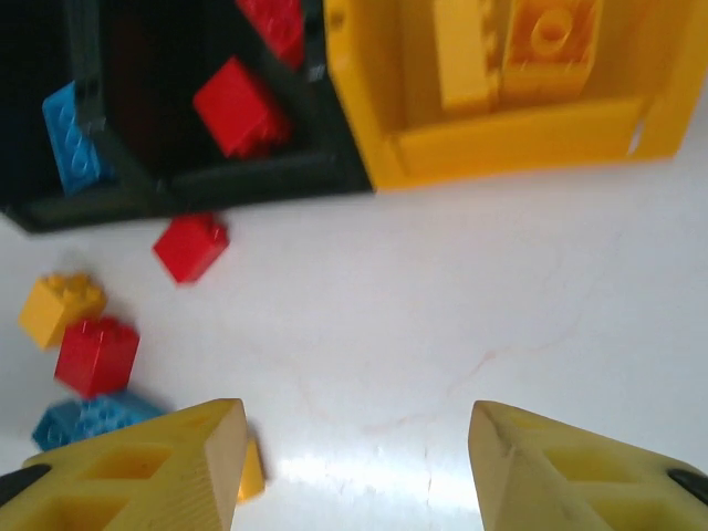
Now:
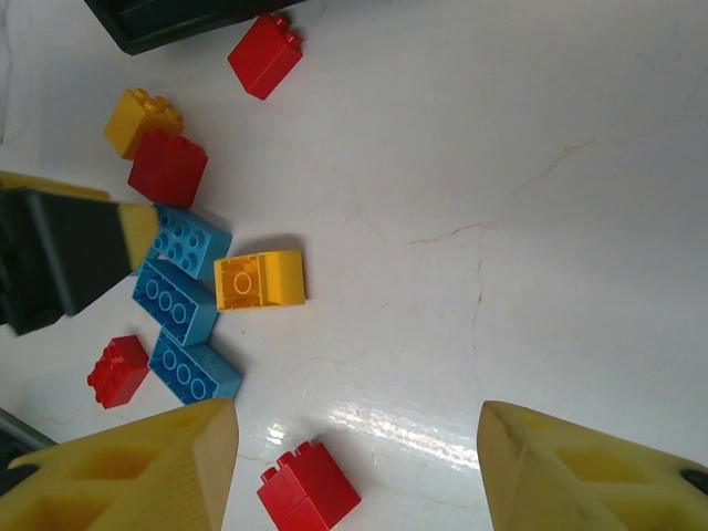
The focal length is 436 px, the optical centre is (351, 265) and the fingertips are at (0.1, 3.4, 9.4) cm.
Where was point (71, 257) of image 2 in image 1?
out of view
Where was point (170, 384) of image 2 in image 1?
out of view
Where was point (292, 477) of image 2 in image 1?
out of view
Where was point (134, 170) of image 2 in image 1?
[61, 364]
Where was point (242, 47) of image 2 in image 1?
[167, 239]
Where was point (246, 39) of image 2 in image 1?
[170, 232]
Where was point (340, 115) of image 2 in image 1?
[275, 305]
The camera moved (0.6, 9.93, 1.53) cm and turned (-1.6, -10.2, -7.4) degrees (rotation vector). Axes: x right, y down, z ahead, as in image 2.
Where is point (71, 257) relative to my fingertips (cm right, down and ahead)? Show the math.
In image 1: out of view, so can't triangulate
Depth ≈ 20.0 cm
Right of the camera ≈ -13.0 cm
Down from the camera ≈ -0.4 cm
Offset = (right, down, depth) - fingertips = (-13.0, -0.4, 20.0) - (0.1, 3.4, 9.4) = (-13.1, -3.8, 10.6) cm
If I closed now, would that point be between the fingertips? no
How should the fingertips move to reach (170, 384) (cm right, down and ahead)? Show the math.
In image 1: out of view, so can't triangulate
Depth ≈ 28.6 cm
Right of the camera ≈ -12.0 cm
Down from the camera ≈ 7.9 cm
Offset = (right, down, depth) - fingertips = (-12.0, 7.9, 28.6) - (0.1, 3.4, 9.4) = (-12.1, 4.5, 19.2) cm
If I closed now, would that point be between the fingertips? no
